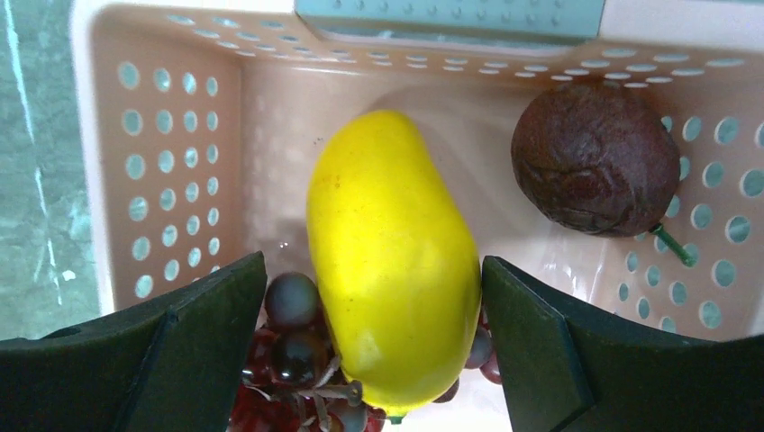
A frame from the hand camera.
How far forward is the basket at [223, 85], measured from the fingertips along where the gripper points?
7.6 cm.
how far is the dark brown round fruit at [595, 150] in front of gripper along the direction its pointing
2.1 cm.
What's the horizontal offset of the yellow fruit at [394, 249] from the tool tip in this view?
0.7 cm right.
Please say if the basket at [223, 85] is on the left or right of the tool.
Left.
